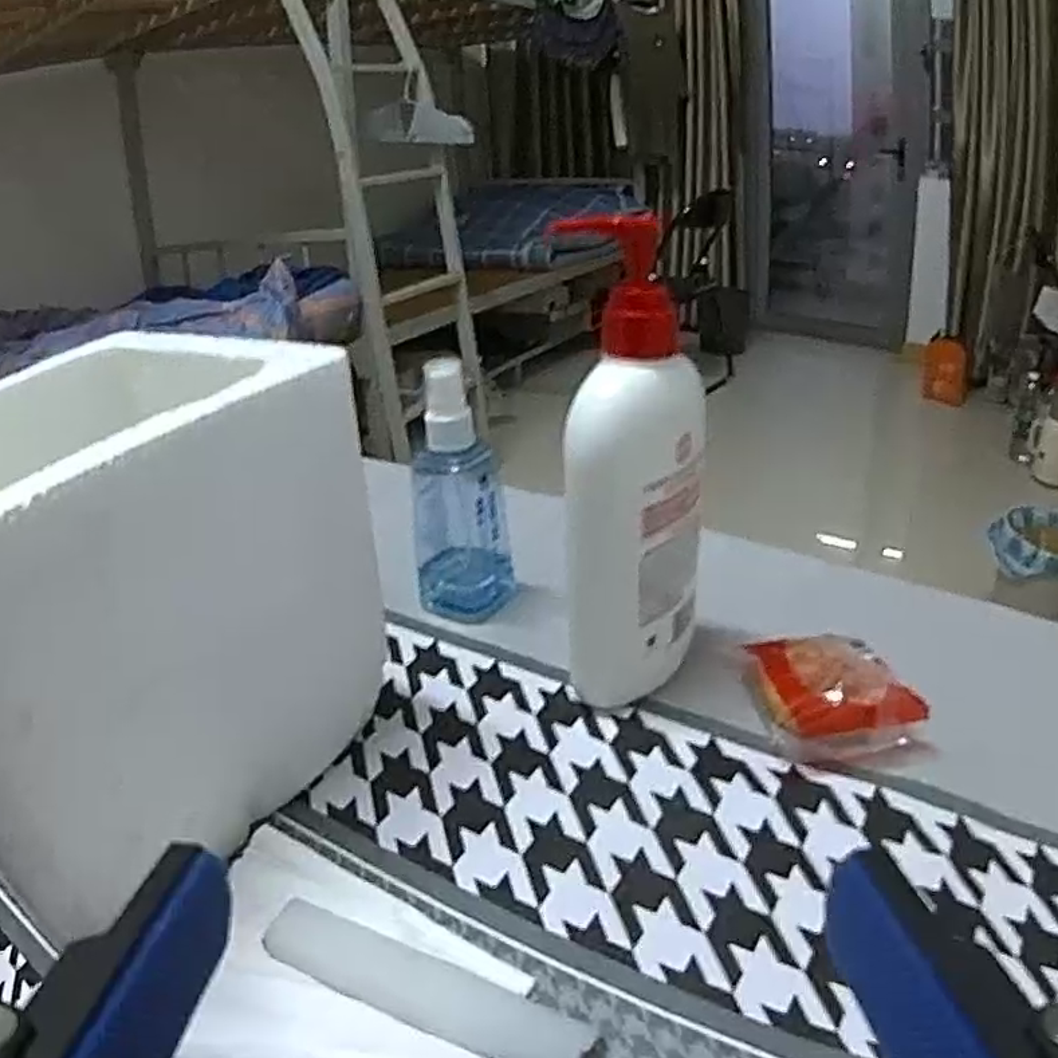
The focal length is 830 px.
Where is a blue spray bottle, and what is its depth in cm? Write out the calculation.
Position in the image: (461, 508)
Edges: (413, 495), (499, 486)
Apparent size = sqrt((499 - 413)^2 + (495 - 486)^2) = 86 px
Real size: about 4.2 cm
Depth = focal length * real size / apparent size = 830 * 4.2 / 86 = 40.5 cm
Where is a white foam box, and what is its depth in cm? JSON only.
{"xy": [124, 589], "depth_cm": 21.8}
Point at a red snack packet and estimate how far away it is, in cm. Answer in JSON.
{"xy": [834, 696], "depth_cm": 31.5}
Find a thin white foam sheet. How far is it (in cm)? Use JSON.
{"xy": [311, 1045], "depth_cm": 22.1}
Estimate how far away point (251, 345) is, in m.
0.29
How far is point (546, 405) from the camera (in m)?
2.86
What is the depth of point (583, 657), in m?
0.35
